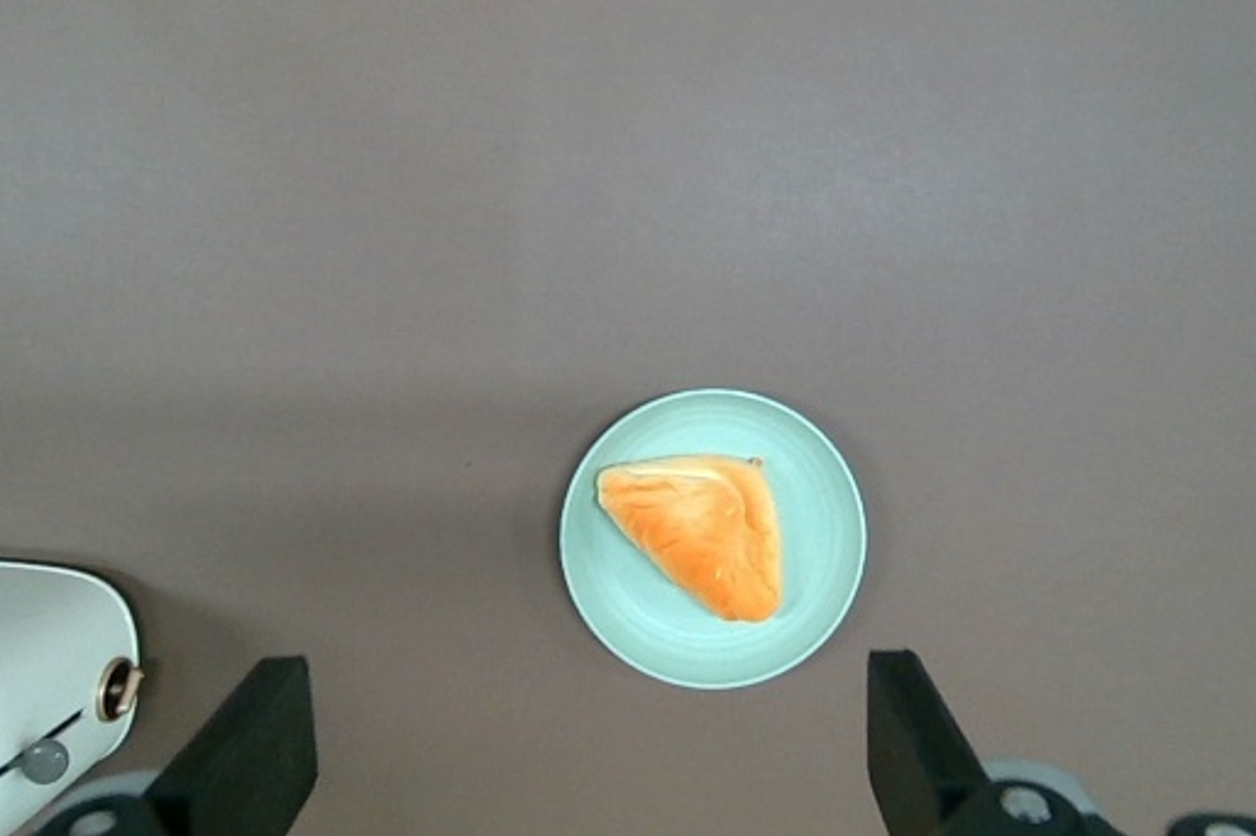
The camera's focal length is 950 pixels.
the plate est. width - 201 mm.
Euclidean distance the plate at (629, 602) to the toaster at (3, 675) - 361 mm.
